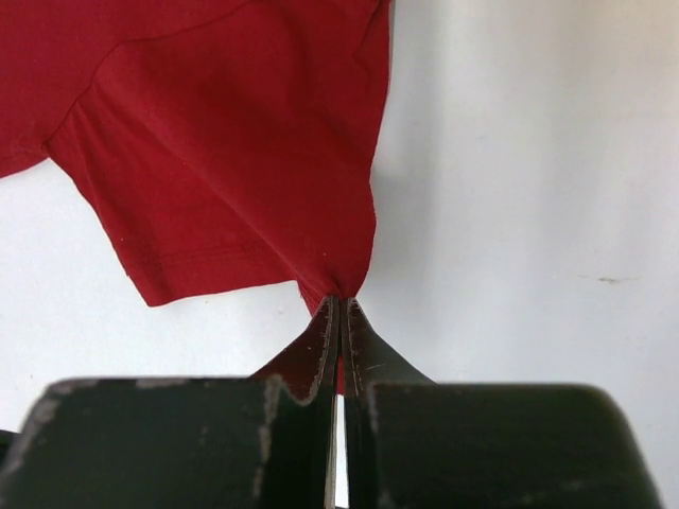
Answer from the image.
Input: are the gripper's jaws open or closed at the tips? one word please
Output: closed
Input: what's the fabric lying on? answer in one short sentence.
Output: it's lying on a white surface.
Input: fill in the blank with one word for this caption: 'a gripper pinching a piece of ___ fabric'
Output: red
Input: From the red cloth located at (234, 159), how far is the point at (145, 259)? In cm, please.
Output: roughly 8.8 centimeters
